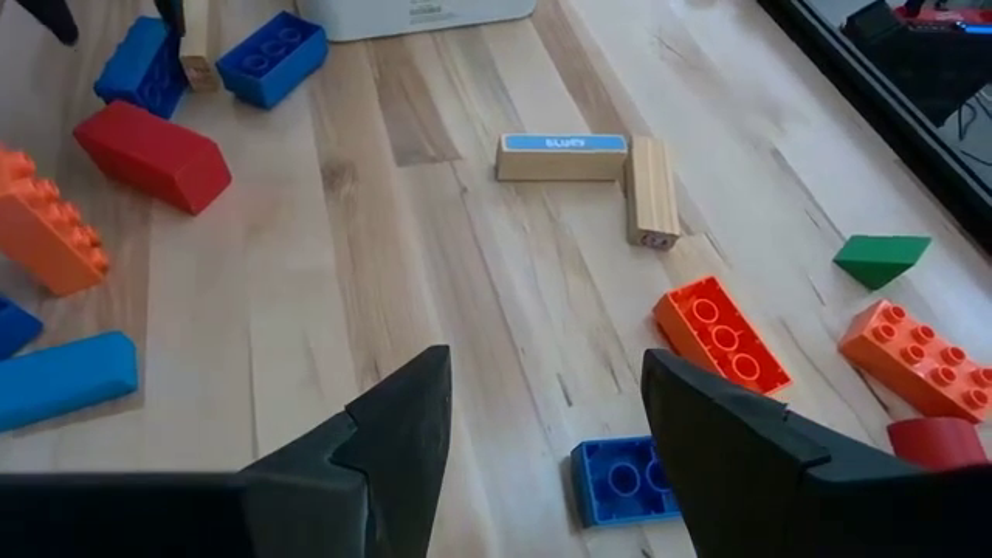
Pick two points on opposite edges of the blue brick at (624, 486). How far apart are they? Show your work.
True size ≈ 3.2 cm
Edges: (618, 438), (629, 524)
Size in the image = sqrt((629 - 618)^2 + (524 - 438)^2) = 87 px
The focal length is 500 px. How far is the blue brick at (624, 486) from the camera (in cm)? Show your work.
Distance from the camera = focal length * true size / size in the image = 500 * 3.2 / 87 = 18.4 cm
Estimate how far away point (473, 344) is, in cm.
24.6
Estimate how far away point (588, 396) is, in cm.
24.0
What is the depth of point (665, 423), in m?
0.094
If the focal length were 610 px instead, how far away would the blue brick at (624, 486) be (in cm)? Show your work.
Distance from the camera = focal length * true size / size in the image = 610 * 3.2 / 87 = 22.4 cm
